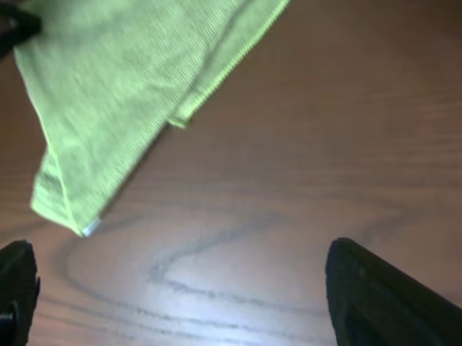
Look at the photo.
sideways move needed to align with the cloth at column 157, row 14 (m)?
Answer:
left 0.018 meters
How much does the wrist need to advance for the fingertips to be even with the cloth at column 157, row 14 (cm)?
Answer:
26.6 centimeters
